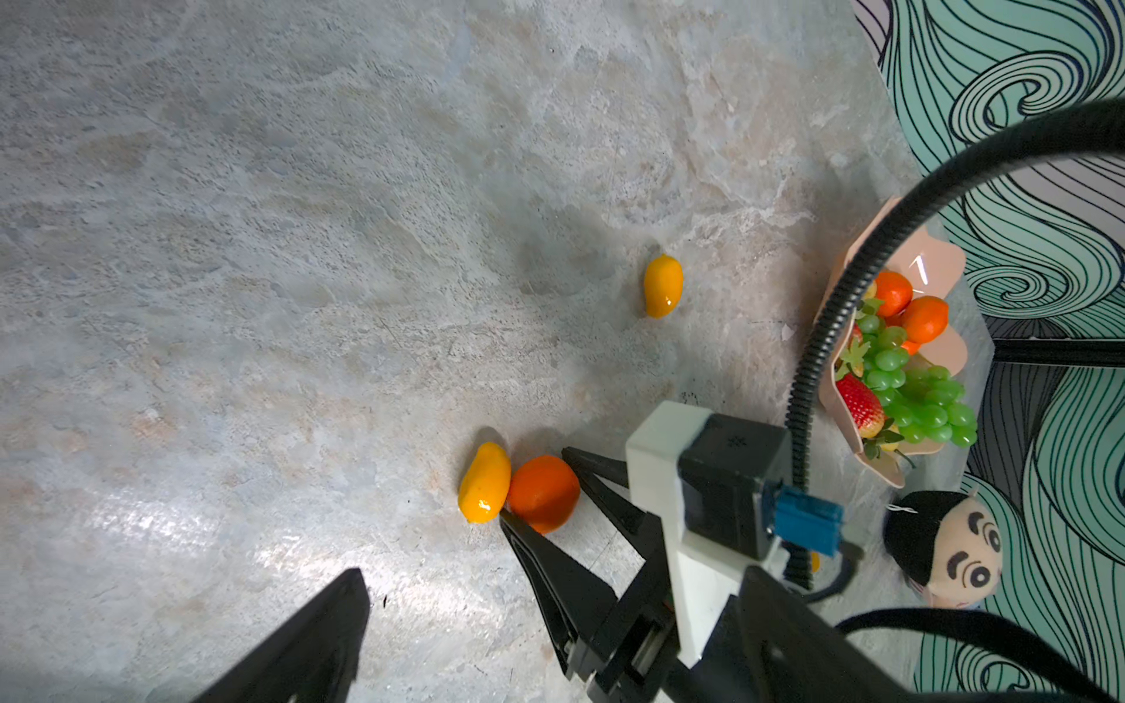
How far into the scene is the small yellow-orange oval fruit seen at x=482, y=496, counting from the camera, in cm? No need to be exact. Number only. 21
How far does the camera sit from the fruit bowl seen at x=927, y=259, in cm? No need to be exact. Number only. 40
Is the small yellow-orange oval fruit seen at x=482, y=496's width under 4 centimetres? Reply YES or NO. YES
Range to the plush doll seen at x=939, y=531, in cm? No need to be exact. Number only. 45
